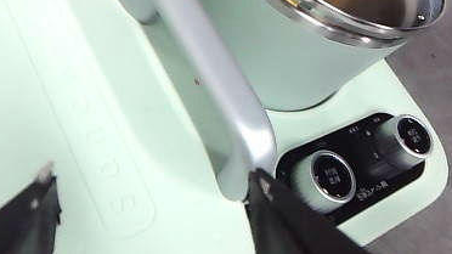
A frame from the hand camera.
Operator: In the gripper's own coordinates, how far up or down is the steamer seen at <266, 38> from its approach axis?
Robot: 28 mm down
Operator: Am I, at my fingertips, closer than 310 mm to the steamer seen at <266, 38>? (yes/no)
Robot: yes
